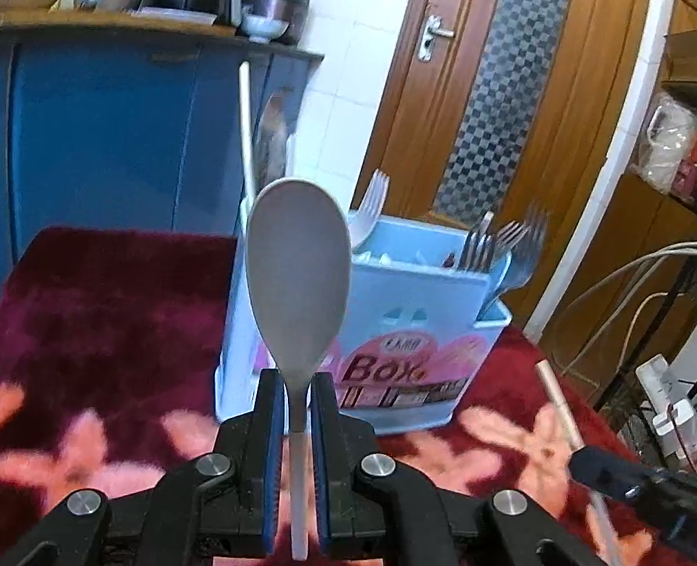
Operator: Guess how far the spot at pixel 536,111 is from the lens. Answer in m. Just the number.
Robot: 1.373
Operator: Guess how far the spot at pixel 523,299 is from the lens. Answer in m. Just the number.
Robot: 1.682
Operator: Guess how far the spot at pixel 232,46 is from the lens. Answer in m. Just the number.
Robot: 0.882
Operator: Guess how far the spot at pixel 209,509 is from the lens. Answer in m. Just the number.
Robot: 0.069
